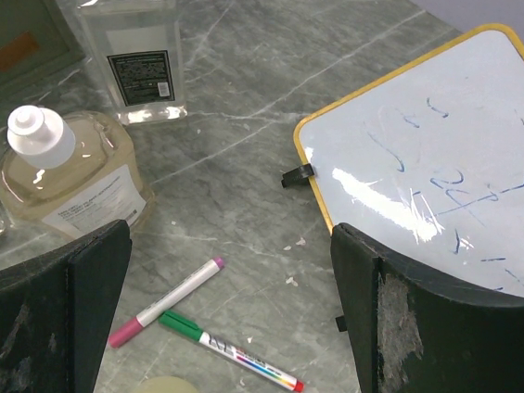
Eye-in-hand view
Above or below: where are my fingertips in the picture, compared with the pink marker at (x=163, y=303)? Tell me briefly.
In the picture, the fingertips are above the pink marker at (x=163, y=303).

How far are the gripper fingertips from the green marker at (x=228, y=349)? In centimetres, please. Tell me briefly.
Something like 21.7cm.

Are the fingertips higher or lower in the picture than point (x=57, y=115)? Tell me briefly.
The fingertips are lower in the picture.

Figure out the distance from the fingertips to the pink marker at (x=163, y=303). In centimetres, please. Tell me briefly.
Approximately 21.7cm.

